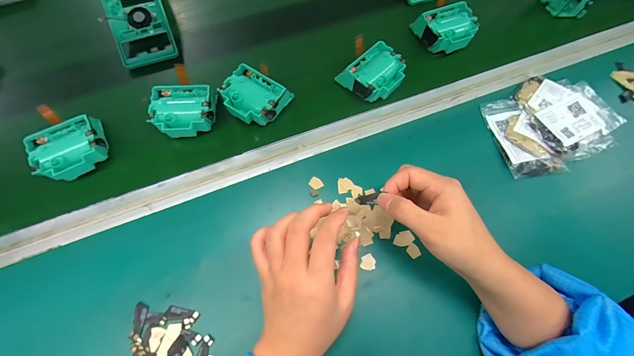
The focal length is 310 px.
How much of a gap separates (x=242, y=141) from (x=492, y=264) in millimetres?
333

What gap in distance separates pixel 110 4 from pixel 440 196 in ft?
1.797

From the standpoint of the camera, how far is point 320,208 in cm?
28.4

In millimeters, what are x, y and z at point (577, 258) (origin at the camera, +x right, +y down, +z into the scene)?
(376, 117, 442)

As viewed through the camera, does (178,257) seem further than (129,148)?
No

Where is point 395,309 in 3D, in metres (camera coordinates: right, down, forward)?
(0.090, 0.152, 0.352)

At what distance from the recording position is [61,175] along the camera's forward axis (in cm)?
36.8

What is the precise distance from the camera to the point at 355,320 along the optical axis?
348mm

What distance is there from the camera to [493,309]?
1.013 ft

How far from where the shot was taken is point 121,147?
42.1 centimetres

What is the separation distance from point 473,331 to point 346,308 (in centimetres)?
16.8

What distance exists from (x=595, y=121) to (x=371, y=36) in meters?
0.351

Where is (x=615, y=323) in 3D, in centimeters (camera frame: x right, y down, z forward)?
(27.3, 13.4, 28.0)

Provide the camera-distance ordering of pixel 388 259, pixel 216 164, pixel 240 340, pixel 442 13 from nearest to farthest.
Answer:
1. pixel 240 340
2. pixel 388 259
3. pixel 216 164
4. pixel 442 13

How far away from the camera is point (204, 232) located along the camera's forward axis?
0.374 m

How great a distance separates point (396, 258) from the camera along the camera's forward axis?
0.369 m

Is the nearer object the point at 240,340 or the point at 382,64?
the point at 240,340

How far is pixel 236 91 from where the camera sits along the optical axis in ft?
1.333

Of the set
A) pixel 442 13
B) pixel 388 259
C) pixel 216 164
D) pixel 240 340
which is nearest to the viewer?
pixel 240 340

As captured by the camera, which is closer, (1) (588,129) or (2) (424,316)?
(2) (424,316)

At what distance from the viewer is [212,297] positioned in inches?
13.71

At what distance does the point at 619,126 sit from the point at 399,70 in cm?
32.0

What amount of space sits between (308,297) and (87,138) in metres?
0.330
